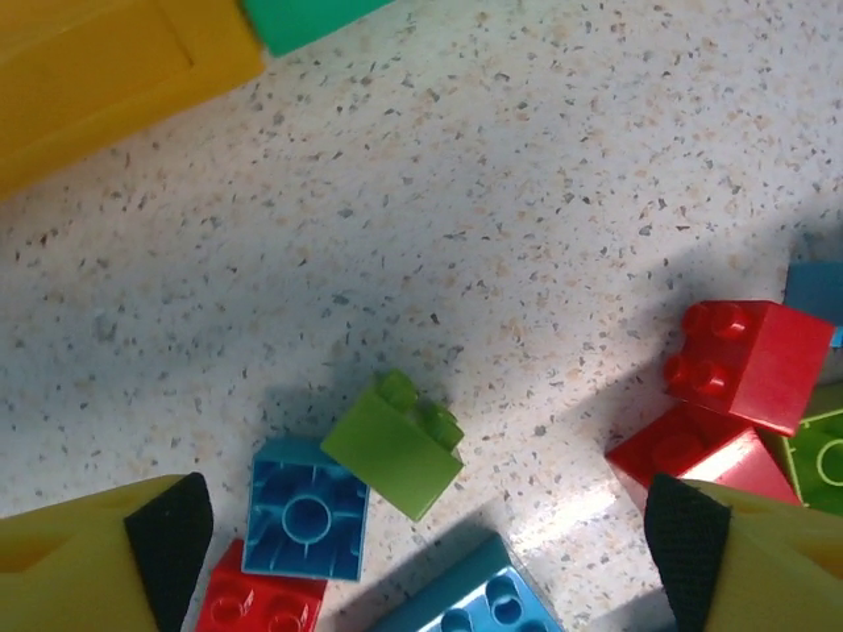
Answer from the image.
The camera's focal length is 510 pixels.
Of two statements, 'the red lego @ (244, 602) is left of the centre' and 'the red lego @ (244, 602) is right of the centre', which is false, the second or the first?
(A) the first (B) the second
B
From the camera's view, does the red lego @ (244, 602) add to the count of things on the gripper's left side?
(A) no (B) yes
B
